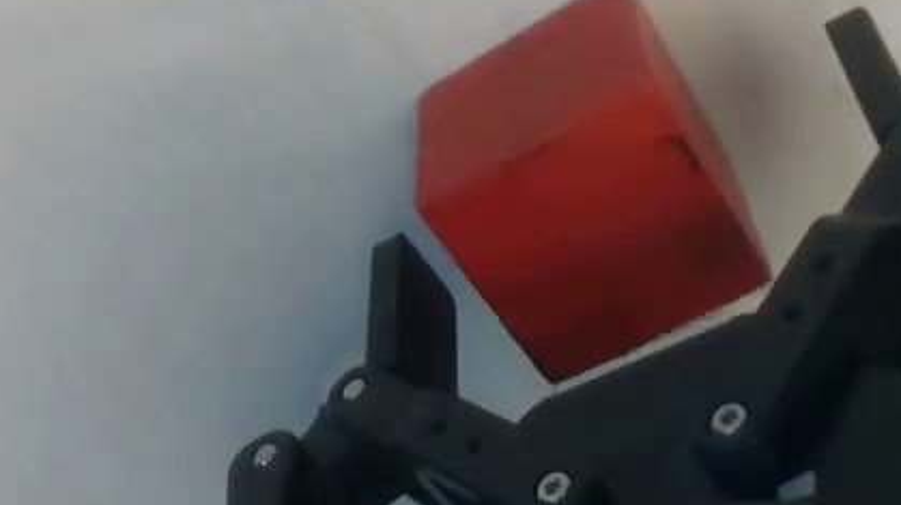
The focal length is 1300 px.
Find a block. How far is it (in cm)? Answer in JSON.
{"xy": [577, 185], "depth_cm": 23.0}
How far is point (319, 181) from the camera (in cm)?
28.6
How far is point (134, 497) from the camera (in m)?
0.34
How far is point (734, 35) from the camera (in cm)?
26.8
